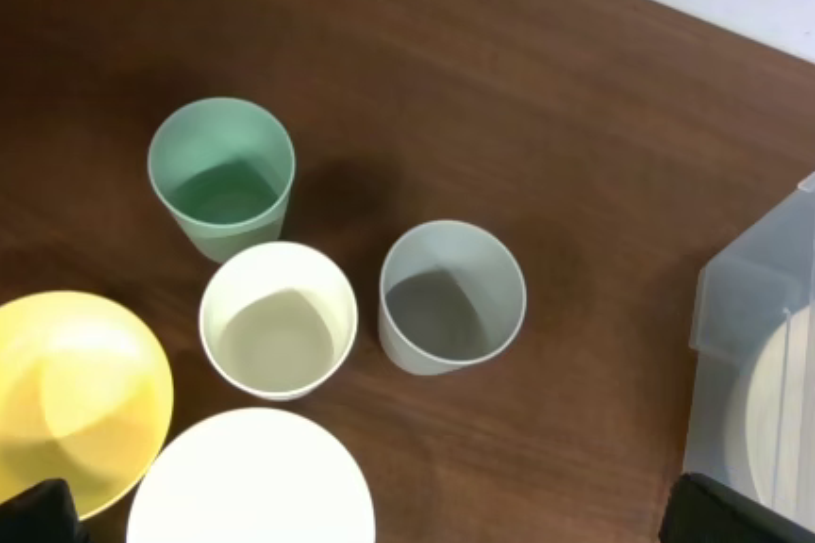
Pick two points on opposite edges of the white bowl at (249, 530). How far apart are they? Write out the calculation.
Real span ~ 12.0 cm
Edge pixels: (129, 519), (372, 519)
Apparent span = 372 - 129 = 243 px
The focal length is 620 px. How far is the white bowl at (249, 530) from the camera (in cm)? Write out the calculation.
Depth = focal length * real span / apparent span = 620 * 12.0 / 243 = 30.6 cm
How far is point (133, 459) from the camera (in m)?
0.34
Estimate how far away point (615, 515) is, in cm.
36.9
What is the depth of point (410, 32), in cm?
47.6
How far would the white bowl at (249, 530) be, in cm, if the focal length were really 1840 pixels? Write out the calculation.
Depth = focal length * real span / apparent span = 1840 * 12.0 / 243 = 90.9 cm
